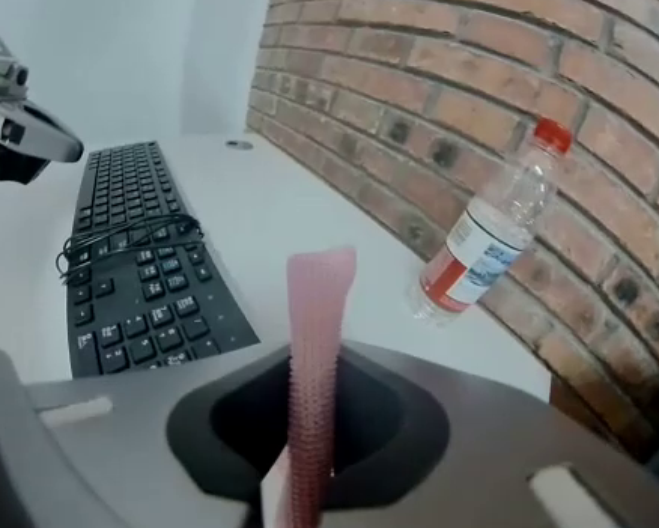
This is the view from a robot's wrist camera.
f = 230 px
The cloth at column 321, row 304 is how far from the surface at column 294, row 137? I need it in cm. Tell me briefly. Straight line: 48.3 cm.
Which is nearer in depth, the cloth at column 321, row 304 or the surface at column 479, row 319? Answer in a sentence. I'd say the cloth at column 321, row 304.
What's the depth to the surface at column 513, row 179? I need it in cm. Answer in a sentence. The depth is 14.7 cm.
Can you tell how far the surface at column 244, row 151 is from the camera? I need it in cm. Answer in a sentence. It's roughly 44.7 cm from the lens.
Depth estimate for the surface at column 134, row 110, please. I need it in cm. Tell me briefly. Roughly 38.8 cm from the viewpoint.
What's the z-distance of the surface at column 280, row 257 from the camera? I need it in cm. Tell me briefly. 25.4 cm from the camera.
